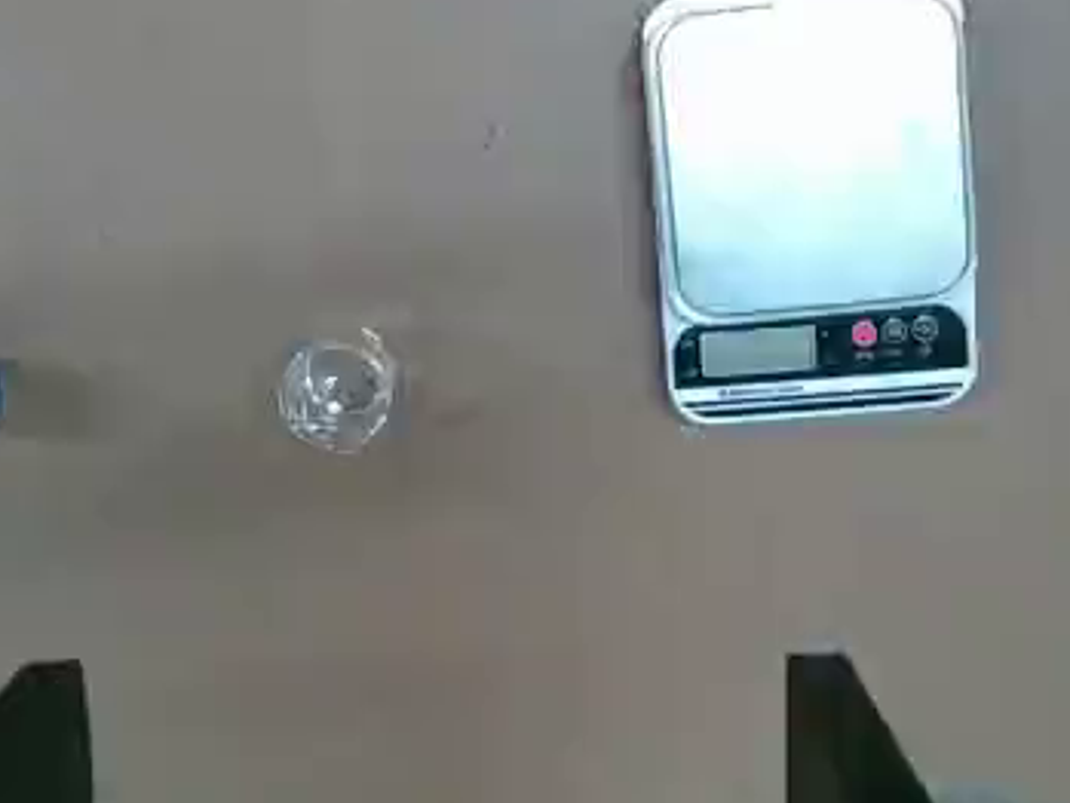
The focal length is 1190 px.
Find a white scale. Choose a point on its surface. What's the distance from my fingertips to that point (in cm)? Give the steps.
Where the fingertips would meet: pixel (447, 663), depth ≈ 15.6 cm
White scale: pixel (810, 151), depth ≈ 54.1 cm
Ahead = object depth - fingertip depth = 54.1 - 15.6 = 38.5 cm
Right of the fingertips ≈ 14.4 cm
Down from the fingertips ≈ -9.8 cm
Total distance = sqrt(ahead^2 + right^2 + down^2) = sqrt(38.5^2 + 14.4^2 + (-9.8)^2) = 42.3 cm
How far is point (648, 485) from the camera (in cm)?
59.4
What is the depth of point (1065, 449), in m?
0.583
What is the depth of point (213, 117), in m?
0.581
